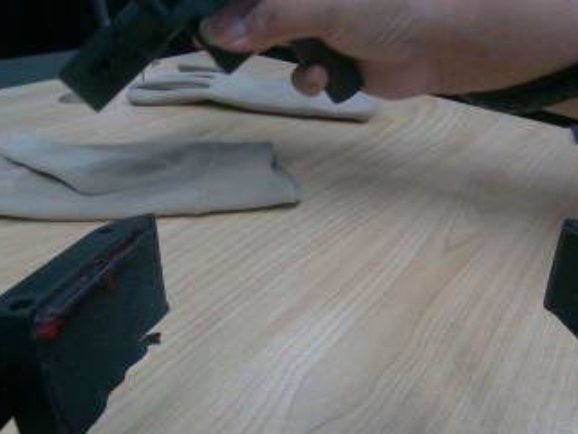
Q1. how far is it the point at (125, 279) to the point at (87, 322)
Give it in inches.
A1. The distance is about 0.5 inches.

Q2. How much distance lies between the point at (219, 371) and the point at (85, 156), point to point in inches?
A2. Just about 7.5 inches.

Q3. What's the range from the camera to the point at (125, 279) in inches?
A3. About 3.1 inches from the camera.

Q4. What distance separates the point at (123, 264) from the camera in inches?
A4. I'd estimate 3.0 inches.

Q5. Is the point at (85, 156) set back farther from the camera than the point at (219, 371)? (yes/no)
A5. yes

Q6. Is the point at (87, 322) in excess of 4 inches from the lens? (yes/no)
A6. no

